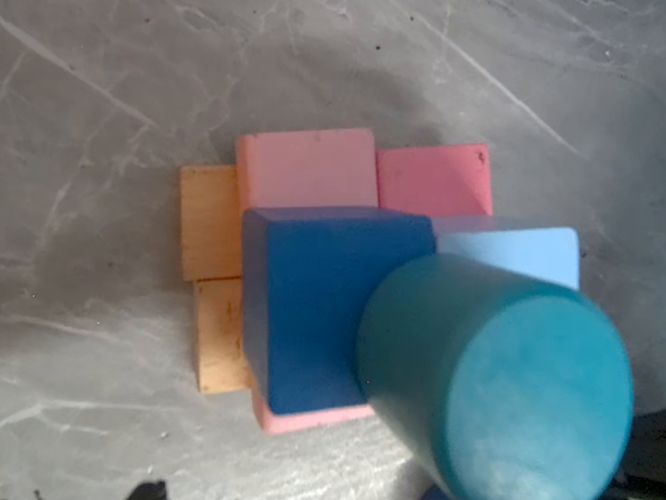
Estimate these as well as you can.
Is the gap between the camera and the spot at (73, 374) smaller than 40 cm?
Yes.
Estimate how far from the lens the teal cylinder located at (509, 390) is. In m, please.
It's roughly 0.077 m from the lens.
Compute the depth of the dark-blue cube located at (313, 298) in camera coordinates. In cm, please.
Somewhere near 10.0 cm.
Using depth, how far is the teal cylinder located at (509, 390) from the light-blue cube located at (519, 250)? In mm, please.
About 39 mm.
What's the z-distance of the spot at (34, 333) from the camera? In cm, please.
Somewhere near 14.4 cm.
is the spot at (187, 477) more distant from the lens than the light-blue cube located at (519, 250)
Yes.
